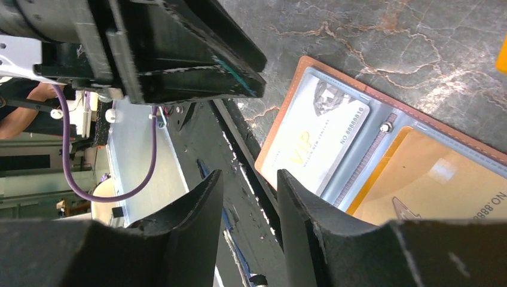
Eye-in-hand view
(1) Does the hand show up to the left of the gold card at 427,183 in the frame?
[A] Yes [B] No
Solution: A
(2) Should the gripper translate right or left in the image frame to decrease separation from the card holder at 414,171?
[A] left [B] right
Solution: B
